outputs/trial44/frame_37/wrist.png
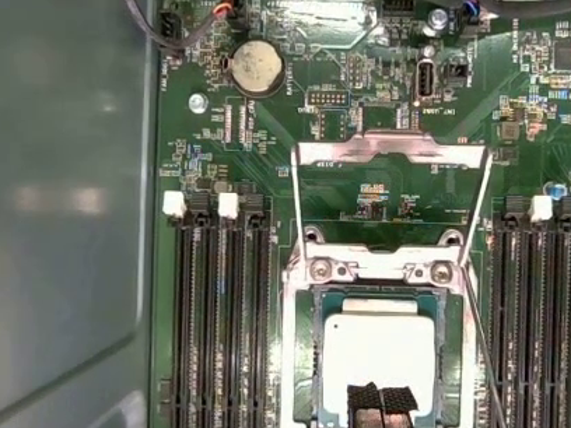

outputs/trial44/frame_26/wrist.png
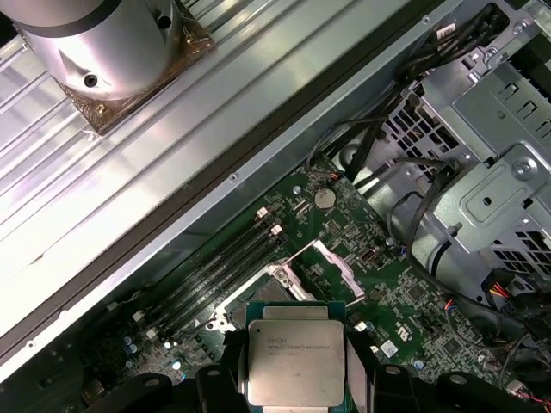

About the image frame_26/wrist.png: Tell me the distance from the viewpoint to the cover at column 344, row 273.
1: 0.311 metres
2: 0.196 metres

1: 0.311 metres

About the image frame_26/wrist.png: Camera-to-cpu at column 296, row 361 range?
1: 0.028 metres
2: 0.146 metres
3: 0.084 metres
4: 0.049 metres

2: 0.146 metres

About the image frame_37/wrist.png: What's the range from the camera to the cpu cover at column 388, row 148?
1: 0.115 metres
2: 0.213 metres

2: 0.213 metres

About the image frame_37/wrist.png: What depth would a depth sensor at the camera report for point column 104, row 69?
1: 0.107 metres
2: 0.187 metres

2: 0.187 metres

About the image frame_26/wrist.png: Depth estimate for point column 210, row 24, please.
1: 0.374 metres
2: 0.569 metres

1: 0.374 metres

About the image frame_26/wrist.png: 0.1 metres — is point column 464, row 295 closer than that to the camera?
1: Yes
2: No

2: No

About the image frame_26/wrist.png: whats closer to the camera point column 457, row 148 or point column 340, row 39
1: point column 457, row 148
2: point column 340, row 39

1: point column 457, row 148

